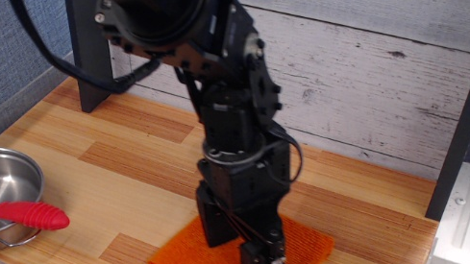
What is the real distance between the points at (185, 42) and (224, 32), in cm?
3.3
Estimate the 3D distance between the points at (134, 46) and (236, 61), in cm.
5.4
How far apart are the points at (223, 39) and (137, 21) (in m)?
0.06
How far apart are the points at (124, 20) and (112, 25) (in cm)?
2.5
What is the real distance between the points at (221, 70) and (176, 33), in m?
0.05
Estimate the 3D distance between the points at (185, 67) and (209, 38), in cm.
2.7
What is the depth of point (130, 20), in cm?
25.4
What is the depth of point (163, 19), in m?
0.25
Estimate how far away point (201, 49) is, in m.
0.28
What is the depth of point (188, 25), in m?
0.25
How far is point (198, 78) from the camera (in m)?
0.32
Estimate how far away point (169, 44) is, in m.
0.26
